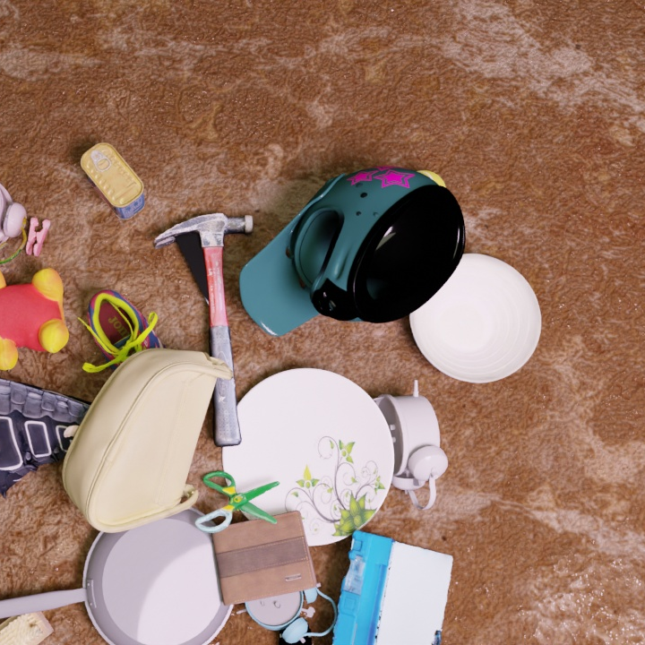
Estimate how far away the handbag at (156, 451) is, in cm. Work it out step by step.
Opposite edges: (167, 348), (115, 533)
Real span: about 24.0 cm
Span in the image = sqrt((167 - 115)^2 + (533 - 348)^2) = 192 px
Focal length: about 820 px
Distance = focal length * real span / span in the image = 820 * 24.0 / 192 = 102.5 cm
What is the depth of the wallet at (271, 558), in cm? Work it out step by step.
Opposite edges: (216, 567), (308, 549)
Real span: about 12.0 cm
Span in the image = sqrt((308 - 216)^2 + (567 - 549)^2) = 94 px
Distance = focal length * real span / span in the image = 820 * 12.0 / 94 = 104.7 cm
